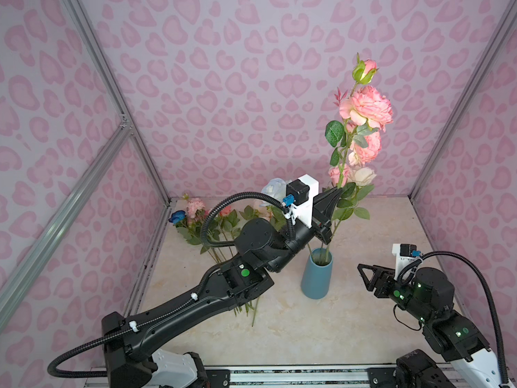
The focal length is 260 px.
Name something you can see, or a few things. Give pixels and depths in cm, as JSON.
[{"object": "pink peony flower stem", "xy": [194, 205], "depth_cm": 104.6}, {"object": "dark blue small flower", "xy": [178, 216], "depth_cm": 107.0}]
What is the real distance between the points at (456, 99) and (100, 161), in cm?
120.5
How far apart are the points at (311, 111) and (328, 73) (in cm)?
13.7
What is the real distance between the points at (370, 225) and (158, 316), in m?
0.929
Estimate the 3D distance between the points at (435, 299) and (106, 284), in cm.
94.2
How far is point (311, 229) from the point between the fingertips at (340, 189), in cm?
10.6
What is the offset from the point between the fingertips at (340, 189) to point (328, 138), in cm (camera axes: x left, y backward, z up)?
4.5, 10.5, 6.8
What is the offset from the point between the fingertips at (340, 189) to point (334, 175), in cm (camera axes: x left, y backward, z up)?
-2.2, -15.2, 5.4
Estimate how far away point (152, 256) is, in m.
1.062
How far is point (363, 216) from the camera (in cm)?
72.8
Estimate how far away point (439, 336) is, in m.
0.505
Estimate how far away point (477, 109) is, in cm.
87.1
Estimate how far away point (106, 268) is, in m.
0.866
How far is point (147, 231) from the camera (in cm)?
112.1
